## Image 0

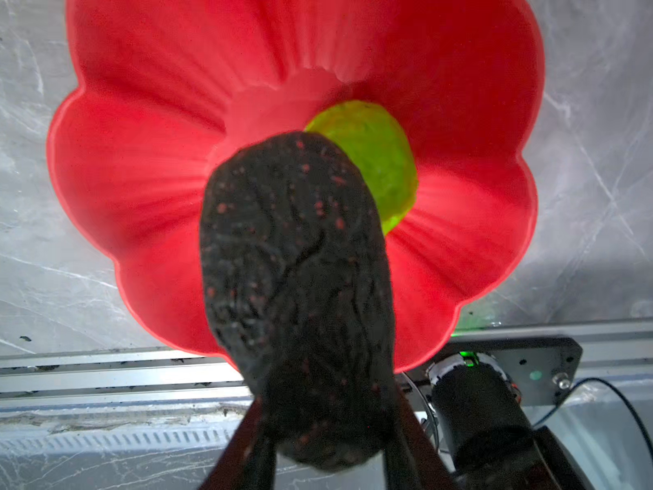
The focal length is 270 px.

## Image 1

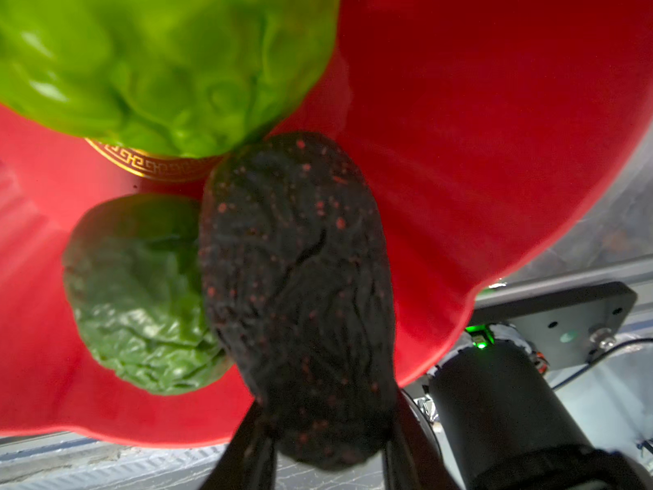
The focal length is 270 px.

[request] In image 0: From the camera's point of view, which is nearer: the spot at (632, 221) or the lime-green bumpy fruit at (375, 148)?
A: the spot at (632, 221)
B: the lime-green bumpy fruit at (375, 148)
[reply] B
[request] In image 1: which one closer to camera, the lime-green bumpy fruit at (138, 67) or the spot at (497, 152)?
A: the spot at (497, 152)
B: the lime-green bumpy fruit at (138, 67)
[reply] B
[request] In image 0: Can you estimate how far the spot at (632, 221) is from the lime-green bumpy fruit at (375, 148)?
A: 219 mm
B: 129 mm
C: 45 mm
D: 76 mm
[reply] A
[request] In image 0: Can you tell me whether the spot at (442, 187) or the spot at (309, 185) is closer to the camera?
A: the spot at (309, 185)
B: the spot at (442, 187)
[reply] A
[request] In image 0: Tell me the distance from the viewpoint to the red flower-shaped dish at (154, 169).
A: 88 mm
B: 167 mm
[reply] B
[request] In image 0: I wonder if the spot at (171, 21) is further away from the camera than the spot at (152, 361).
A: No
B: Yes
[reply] A
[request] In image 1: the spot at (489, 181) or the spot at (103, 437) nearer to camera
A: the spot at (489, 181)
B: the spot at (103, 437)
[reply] A
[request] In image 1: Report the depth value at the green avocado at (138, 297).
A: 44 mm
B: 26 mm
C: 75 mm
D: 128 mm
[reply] C
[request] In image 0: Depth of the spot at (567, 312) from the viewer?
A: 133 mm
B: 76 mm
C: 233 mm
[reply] C
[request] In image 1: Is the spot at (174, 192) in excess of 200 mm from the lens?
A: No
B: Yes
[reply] A
